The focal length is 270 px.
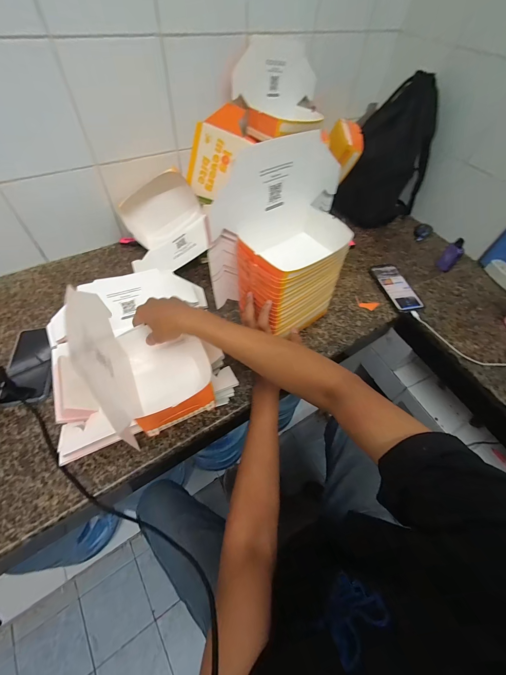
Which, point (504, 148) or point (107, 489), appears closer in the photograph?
point (107, 489)

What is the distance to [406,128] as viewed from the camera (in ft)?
2.465

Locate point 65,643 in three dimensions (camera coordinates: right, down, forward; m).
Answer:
(-0.611, 1.001, 0.890)

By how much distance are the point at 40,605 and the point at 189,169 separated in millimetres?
1481

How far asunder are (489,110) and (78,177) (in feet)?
3.731

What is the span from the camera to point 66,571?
0.952 metres

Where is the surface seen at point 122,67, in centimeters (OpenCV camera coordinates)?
(-26.0, -53.7, 54.2)

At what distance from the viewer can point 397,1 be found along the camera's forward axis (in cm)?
75.8

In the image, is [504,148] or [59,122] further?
[504,148]

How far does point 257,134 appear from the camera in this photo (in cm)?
70.3

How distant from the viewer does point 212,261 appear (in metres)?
0.474

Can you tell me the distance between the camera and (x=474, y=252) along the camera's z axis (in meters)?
0.908

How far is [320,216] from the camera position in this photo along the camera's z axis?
533 mm

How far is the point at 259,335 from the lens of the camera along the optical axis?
0.402 m

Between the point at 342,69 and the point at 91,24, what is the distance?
2.274 ft

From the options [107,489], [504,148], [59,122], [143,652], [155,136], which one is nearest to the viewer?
[107,489]

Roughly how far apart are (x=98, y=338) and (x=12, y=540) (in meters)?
0.307

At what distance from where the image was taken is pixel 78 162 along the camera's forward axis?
61.4cm

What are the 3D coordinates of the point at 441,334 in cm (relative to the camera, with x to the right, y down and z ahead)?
(44.1, -0.7, 63.8)

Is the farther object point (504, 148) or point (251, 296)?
point (504, 148)

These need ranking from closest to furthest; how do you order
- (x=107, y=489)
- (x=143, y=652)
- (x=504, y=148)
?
(x=107, y=489), (x=504, y=148), (x=143, y=652)

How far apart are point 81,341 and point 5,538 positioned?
12.01 inches

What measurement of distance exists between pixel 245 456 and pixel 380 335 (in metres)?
0.564
